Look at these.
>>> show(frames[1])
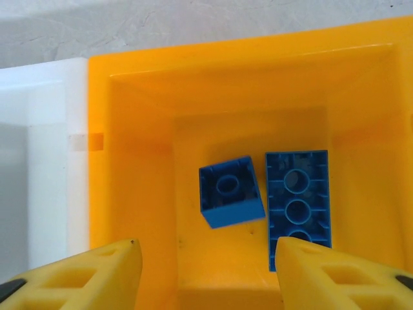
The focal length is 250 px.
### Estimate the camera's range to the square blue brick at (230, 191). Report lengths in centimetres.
13.7

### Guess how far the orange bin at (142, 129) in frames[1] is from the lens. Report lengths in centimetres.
12.3

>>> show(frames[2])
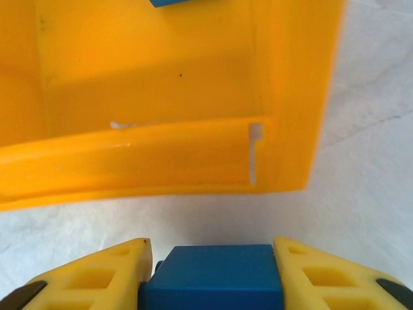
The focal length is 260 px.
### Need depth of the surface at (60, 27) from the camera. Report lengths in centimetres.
11.9

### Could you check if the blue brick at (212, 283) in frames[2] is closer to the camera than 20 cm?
yep

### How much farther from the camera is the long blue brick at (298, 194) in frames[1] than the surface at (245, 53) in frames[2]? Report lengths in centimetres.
2.7

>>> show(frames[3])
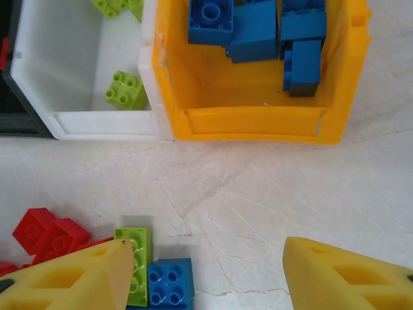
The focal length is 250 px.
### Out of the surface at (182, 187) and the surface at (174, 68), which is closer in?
surface at (174, 68)

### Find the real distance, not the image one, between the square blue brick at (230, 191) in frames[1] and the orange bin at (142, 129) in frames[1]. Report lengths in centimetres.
5.6

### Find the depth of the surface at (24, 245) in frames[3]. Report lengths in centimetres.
24.0

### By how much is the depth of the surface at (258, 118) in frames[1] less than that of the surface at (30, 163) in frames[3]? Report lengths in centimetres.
12.1

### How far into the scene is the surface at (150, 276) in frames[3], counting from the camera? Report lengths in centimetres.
20.1

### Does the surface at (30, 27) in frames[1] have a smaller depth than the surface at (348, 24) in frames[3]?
nope

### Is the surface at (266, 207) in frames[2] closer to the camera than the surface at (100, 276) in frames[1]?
nope

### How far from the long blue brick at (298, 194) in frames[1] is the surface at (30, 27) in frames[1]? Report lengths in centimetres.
23.8

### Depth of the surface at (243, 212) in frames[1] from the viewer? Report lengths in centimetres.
12.7

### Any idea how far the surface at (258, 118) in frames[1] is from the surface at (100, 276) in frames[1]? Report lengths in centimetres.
12.5

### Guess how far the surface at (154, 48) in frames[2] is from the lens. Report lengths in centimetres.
11.2

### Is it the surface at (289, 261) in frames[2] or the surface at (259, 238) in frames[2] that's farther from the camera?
surface at (259, 238) in frames[2]

